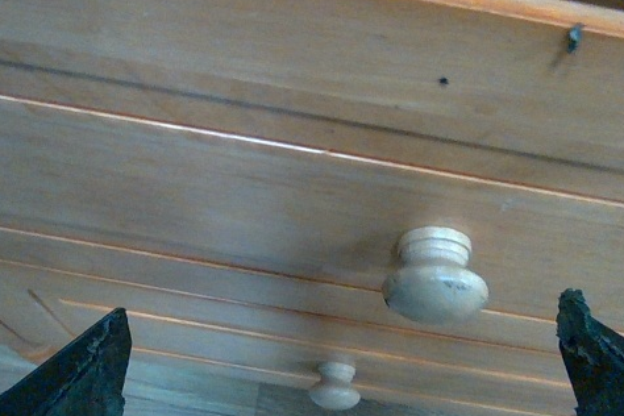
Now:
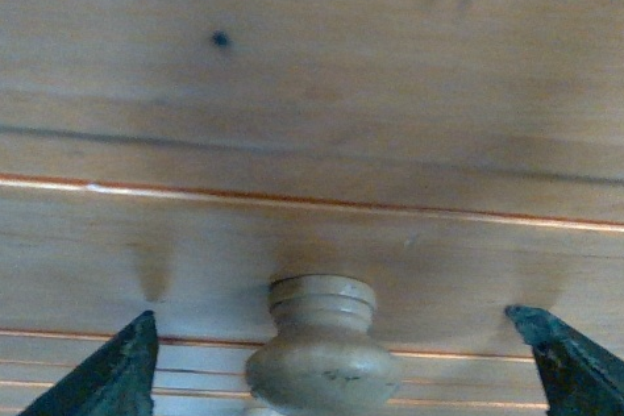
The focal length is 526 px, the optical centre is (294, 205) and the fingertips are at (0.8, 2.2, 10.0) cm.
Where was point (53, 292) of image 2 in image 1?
[250, 231]
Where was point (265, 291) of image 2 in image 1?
[397, 237]
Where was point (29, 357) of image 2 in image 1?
[185, 286]
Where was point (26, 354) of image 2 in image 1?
[184, 283]
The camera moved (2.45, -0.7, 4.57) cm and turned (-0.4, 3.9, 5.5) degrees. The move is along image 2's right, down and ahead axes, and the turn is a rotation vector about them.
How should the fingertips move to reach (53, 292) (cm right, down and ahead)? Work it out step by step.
In image 1: (250, 231)
Lens distortion: small
With the camera's turn undone = (250, 231) rotated by (0.4, -3.9, -5.5) degrees = (216, 233)
Shift in x = 216 - 53 = 163 px
Pixels from centre = 216 - 294 = -78 px
Depth = (focal length * move right - pixels from centre * move ahead) / shift = (526 * 2.45 - (-78) * 4.57) / 163 = (1288.7 - (-356.46)) / 163 = 1645.16 / 163 = 10.1 cm
Right of the camera = (x - centre x) * depth / focal length = (53 - 294) * 10.1 / 526 = -4.6 cm
Down from the camera = (y - centre y) * depth / focal length = (292 - 205) * 10.1 / 526 = 1.7 cm
From the fingertips = (right, down, depth) - fingertips = (-4.6, 1.7, 10.1) - (0.8, 2.2, 10.0) = (-5.4, -0.5, 0.1) cm
Between the fingers? no
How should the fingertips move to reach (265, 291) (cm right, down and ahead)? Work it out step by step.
In image 1: (397, 237)
Lens distortion: small
With the camera's turn undone = (397, 237) rotated by (0.4, -3.9, -5.5) degrees = (363, 225)
Shift in x = 363 - 265 = 98 px
Pixels from centre = 363 - 294 = 69 px
Depth = (focal length * move right - pixels from centre * move ahead) / shift = (526 * 2.45 - 69 * 4.57) / 98 = (1288.7 - 315.33) / 98 = 973.37 / 98 = 9.9 cm
Right of the camera = (x - centre x) * depth / focal length = (265 - 294) * 9.9 / 526 = -0.5 cm
Down from the camera = (y - centre y) * depth / focal length = (291 - 205) * 9.9 / 526 = 1.6 cm
From the fingertips = (right, down, depth) - fingertips = (-0.5, 1.6, 9.9) - (0.8, 2.2, 10.0) = (-1.3, -0.6, -0.1) cm
Between the fingers? yes
